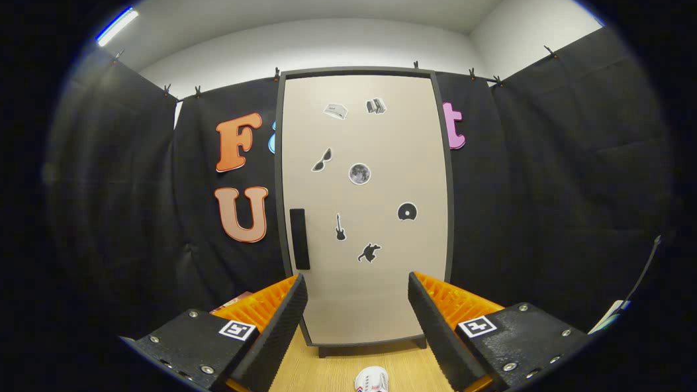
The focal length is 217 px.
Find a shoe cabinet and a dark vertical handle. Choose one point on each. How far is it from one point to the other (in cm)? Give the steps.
Shoe cabinet: at (362, 204), depth: about 43.1 cm
Dark vertical handle: at (299, 238), depth: about 39.5 cm
Offset in the image plane: about 14.2 cm
Depth offset = 43.1 - 39.5 = 3.6 cm
Straight-line distance = sqrt(offset in the image plane^2 + depth offset^2) = sqrt(14.2^2 + 3.6^2) = 14.6 cm
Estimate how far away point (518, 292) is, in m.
0.80
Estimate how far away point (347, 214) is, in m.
0.43
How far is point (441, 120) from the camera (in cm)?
44.0
